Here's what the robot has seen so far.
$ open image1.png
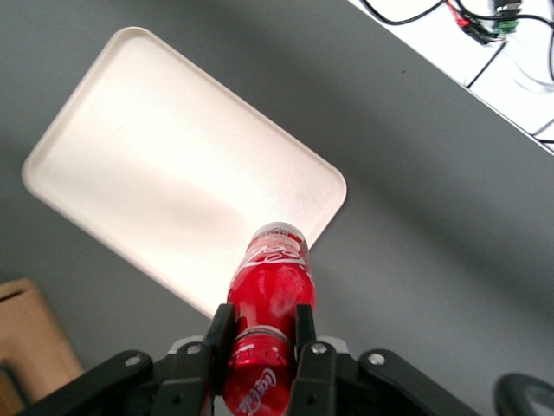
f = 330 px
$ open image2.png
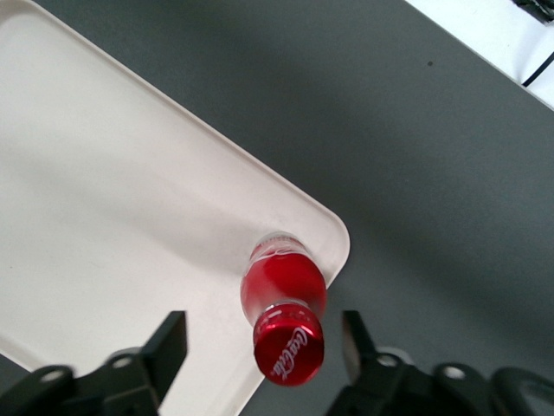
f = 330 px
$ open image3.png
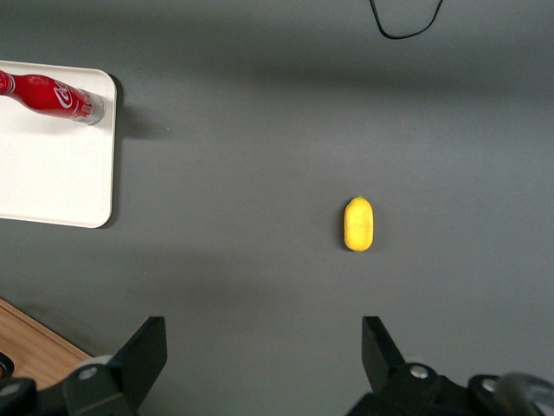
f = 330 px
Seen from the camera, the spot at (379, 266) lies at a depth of 0.581 meters.
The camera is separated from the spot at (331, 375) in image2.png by 0.325 meters.
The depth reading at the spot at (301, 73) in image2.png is 0.317 meters.
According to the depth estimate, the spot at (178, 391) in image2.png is 0.313 meters from the camera.
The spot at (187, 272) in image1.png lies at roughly 0.481 meters from the camera.
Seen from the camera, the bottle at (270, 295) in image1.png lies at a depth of 0.163 meters.
